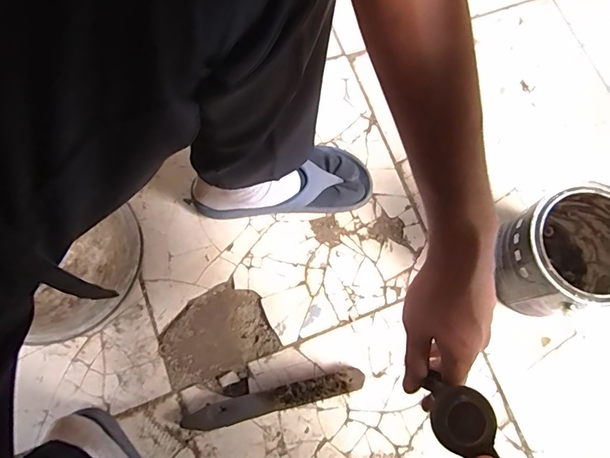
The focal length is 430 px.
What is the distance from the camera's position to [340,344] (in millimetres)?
600

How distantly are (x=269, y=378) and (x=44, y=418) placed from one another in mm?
277

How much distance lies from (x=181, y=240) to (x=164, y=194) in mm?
73

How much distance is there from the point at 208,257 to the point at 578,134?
2.036 feet

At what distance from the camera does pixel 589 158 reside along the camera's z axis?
657mm

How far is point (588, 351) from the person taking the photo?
1.888ft

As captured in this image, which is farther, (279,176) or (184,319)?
(184,319)

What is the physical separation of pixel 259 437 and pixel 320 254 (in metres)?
0.256

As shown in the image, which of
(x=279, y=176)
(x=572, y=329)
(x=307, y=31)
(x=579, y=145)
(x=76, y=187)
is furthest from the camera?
(x=579, y=145)

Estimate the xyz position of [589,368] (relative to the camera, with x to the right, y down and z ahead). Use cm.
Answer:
(40.2, 19.8, 57.1)

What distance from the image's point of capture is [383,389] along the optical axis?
58.3cm

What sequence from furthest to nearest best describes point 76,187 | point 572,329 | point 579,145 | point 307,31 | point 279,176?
point 579,145, point 572,329, point 279,176, point 76,187, point 307,31

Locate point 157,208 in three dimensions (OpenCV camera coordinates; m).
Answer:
(-0.210, -0.029, 0.642)

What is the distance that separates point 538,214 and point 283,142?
305 mm

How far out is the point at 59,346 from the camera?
58.9cm

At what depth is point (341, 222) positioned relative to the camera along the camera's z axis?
0.646 metres

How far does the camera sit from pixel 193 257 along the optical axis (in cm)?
62.7

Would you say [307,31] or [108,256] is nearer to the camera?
[307,31]

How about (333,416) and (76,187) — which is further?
(333,416)

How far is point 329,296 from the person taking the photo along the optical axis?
0.616 meters

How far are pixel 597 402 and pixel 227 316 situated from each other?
1.744 feet

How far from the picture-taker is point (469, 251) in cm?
27.3

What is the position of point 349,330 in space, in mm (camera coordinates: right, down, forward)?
(65, 144, 604)
